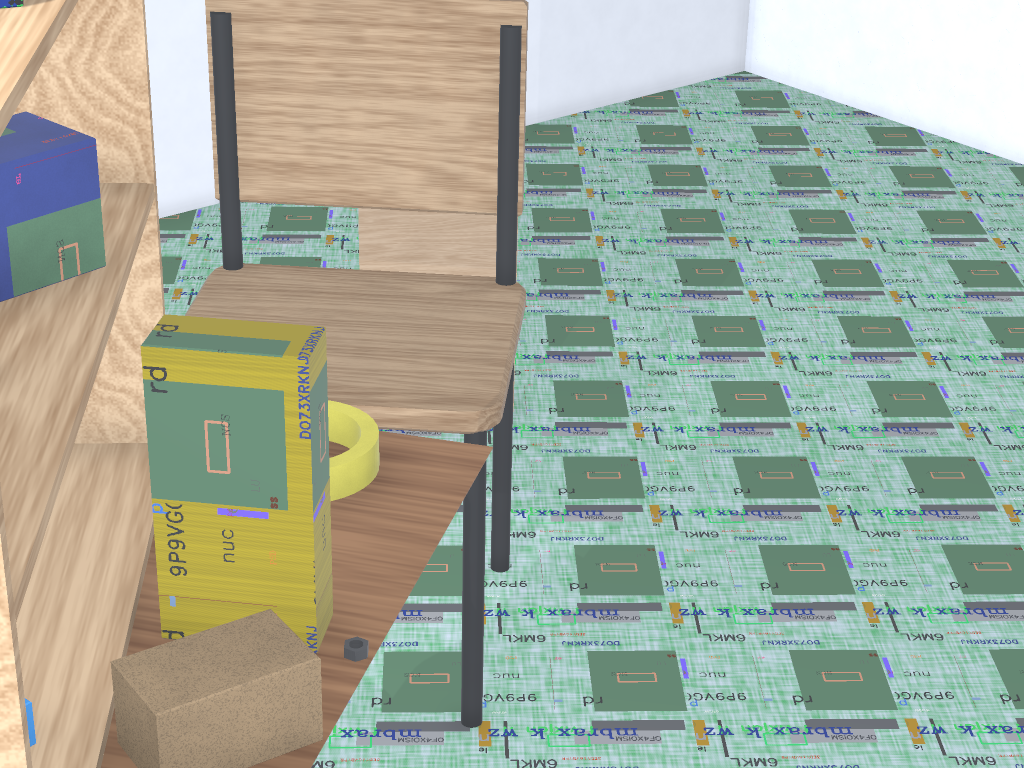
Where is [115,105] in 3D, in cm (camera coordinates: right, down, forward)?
(-23.6, -16.6, 114.2)

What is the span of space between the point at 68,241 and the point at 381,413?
1269 mm

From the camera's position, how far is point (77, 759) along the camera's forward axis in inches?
37.33

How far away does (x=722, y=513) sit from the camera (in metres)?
2.99

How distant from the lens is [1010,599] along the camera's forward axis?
2.79 metres

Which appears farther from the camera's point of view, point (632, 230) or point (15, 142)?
point (632, 230)

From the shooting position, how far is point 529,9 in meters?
4.51

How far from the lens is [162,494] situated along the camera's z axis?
1018 millimetres

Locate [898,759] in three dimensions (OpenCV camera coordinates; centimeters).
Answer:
(49.2, 47.8, 244.3)

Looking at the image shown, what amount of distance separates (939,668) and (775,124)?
7.553ft

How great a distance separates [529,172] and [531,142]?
20.5 centimetres

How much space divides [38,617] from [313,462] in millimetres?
191

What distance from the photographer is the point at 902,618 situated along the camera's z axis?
2735 millimetres

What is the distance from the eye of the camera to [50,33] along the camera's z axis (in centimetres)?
83.0

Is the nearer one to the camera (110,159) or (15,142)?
(15,142)

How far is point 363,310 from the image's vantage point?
2.54 meters

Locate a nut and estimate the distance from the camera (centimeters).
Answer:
(356, 649), 104.2 centimeters

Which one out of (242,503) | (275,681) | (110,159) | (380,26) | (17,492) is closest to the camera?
(17,492)
